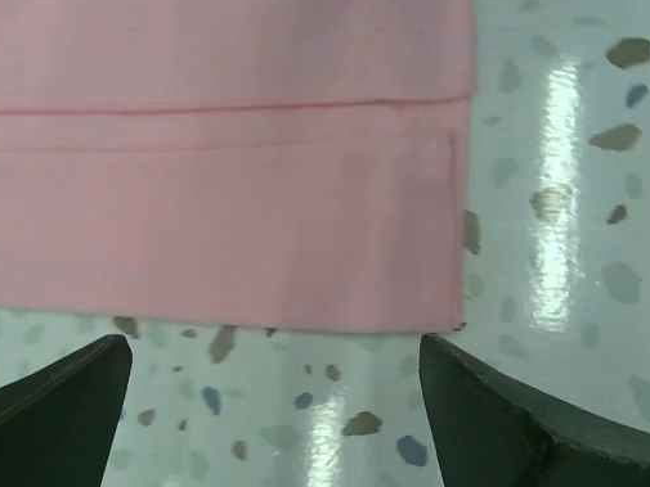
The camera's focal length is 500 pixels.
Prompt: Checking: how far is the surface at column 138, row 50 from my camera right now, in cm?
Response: approx. 29 cm

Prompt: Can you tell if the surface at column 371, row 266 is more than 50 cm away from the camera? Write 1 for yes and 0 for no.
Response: 0

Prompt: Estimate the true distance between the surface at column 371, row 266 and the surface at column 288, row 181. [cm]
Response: approx. 6 cm

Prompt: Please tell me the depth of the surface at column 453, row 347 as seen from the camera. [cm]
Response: approx. 13 cm

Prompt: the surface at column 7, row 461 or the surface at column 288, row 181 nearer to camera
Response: the surface at column 7, row 461

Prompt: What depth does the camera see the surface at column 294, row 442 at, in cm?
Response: approx. 24 cm

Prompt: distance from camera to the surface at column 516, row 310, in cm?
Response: approx. 23 cm

